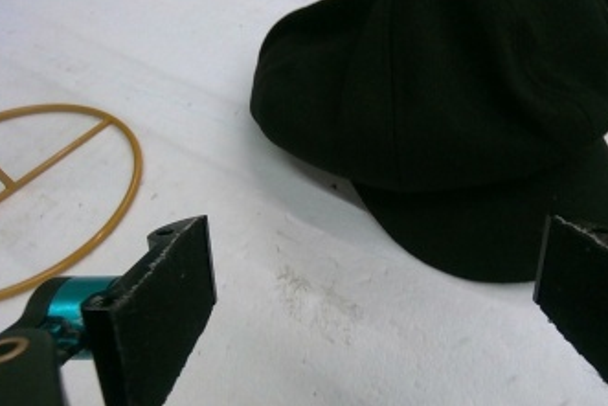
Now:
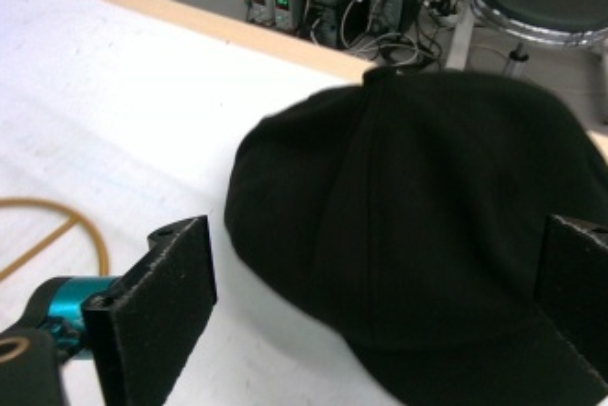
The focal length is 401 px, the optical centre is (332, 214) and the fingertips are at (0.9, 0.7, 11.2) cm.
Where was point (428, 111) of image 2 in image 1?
out of view
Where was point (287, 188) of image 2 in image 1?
[311, 62]
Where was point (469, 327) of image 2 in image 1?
[490, 165]
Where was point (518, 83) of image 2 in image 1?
out of view
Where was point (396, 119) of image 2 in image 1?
out of view
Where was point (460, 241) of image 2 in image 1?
[481, 83]
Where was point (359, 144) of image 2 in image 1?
[379, 7]
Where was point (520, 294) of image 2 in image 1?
[541, 128]
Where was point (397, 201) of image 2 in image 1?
[419, 49]
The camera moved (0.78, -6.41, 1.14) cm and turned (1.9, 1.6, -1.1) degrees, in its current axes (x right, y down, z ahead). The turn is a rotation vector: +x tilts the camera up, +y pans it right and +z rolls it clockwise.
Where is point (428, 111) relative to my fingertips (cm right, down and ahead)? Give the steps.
Match in image 1: out of view, so can't triangulate
Depth ≈ 18.7 cm
Right of the camera = (x − centre x) × depth ÷ focal length = (428 − 332) × 18.7 ÷ 401 = 4.5 cm
Down from the camera = (y − centre y) × depth ÷ focal length = (111 − 214) × 18.7 ÷ 401 = -4.8 cm
From the fingertips = (right, down, depth) − fingertips = (4.5, -4.8, 18.7) − (0.9, 0.7, 11.2) = (3.6, -5.5, 7.5) cm
Would the fingertips close on that exact spot? no
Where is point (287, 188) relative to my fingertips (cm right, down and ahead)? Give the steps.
Match in image 1: (311, 62)
Lens distortion: small
With the camera's turn undone = (311, 62) rotated by (-1.9, -1.6, 1.1) degrees = (303, 76)
Disparity in y = 76 − 188 = -112 px
Pixels from centre = 76 − 214 = -138 px
Depth = (focal length × move down − pixels from centre × move ahead) ÷ disparity = (401 × (-6.41) − (-138) × 1.14) ÷ (-112) = (-2570.41 − (-157.32)) ÷ (-112) = -2413.09 ÷ (-112) = 21.5 cm
Right of the camera = (x − centre x) × depth ÷ focal length = (287 − 332) × 21.5 ÷ 401 = -2.4 cm
Down from the camera = (y − centre y) × depth ÷ focal length = (188 − 214) × 21.5 ÷ 401 = -1.4 cm
From the fingertips = (right, down, depth) − fingertips = (-2.4, -1.4, 21.5) − (0.9, 0.7, 11.2) = (-3.3, -2.1, 10.3) cm
Would the fingertips close on that exact spot? no
